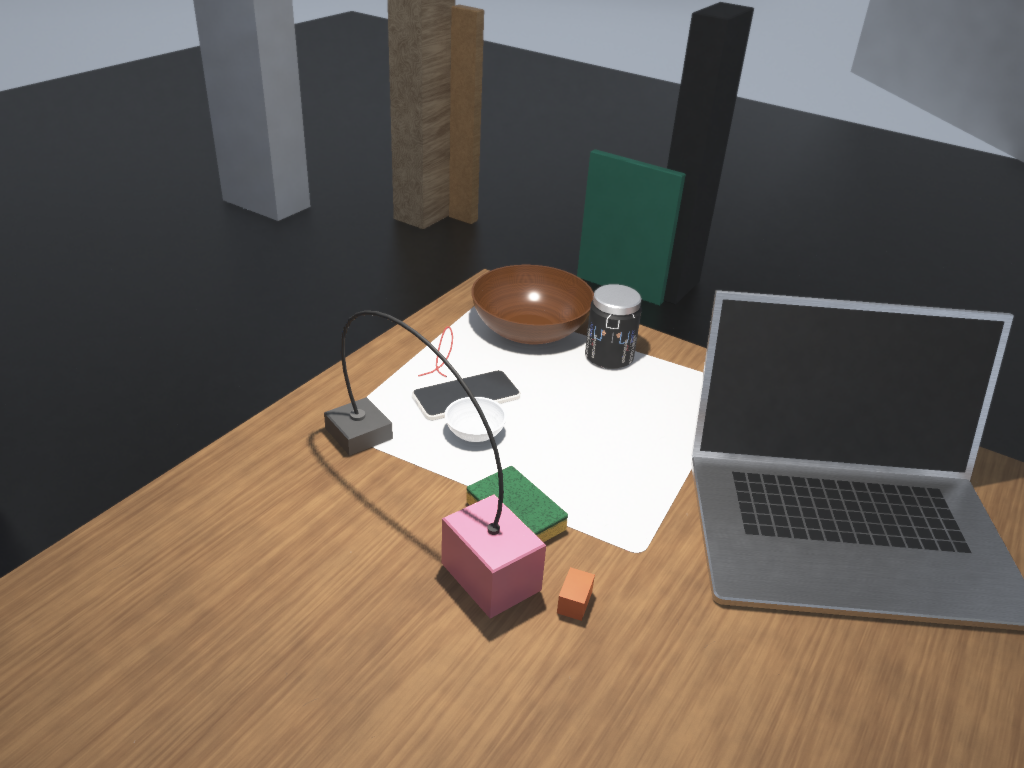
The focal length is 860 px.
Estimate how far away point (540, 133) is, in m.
4.709
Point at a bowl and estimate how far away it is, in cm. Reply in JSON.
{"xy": [469, 420], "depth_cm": 117.6}
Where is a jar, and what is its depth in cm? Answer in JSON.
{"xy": [613, 326], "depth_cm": 125.6}
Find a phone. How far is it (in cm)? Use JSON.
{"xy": [452, 391], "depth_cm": 122.3}
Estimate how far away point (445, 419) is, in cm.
118.3
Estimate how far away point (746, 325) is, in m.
1.067
